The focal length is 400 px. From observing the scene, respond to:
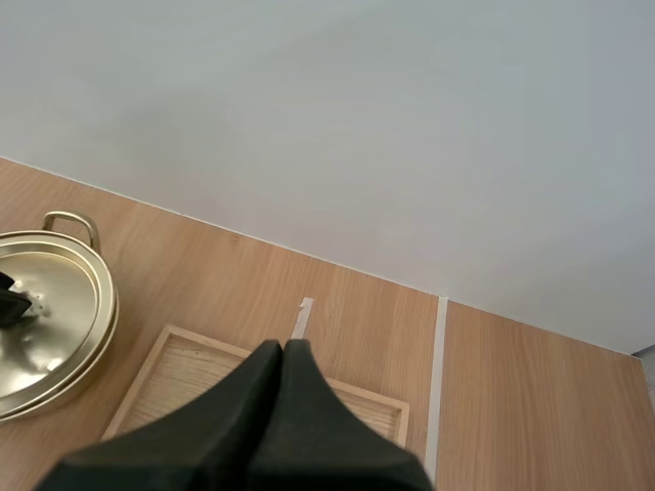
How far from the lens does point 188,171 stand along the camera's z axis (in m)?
0.436

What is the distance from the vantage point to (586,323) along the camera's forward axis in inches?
18.92

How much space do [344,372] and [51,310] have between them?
282 mm

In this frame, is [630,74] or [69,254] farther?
[69,254]

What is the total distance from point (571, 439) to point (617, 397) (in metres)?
0.094

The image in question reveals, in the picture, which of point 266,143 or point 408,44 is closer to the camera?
point 408,44

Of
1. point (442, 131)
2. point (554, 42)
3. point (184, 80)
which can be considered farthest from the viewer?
point (184, 80)

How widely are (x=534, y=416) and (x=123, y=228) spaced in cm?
52.6

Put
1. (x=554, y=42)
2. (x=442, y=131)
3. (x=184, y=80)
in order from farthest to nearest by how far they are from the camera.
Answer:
(x=184, y=80) → (x=442, y=131) → (x=554, y=42)

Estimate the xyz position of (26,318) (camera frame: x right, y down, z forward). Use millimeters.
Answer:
(-253, 58, 326)

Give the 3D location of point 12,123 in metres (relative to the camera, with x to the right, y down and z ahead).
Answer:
(-0.359, -0.143, 0.444)

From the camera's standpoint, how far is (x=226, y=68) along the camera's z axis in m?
0.322

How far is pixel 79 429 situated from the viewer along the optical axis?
354mm

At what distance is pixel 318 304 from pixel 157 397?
19.5cm

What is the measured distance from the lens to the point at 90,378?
0.357m

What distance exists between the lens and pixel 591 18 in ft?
0.770

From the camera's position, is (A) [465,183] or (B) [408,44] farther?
(A) [465,183]

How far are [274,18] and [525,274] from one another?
0.355 meters

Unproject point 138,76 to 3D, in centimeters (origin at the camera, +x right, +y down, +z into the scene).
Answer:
(-17.0, -15.4, 34.9)

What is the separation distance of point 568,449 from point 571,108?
359 mm

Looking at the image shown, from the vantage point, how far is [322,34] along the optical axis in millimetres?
281

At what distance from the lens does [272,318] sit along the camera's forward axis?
44.9 cm

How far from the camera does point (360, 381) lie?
427mm
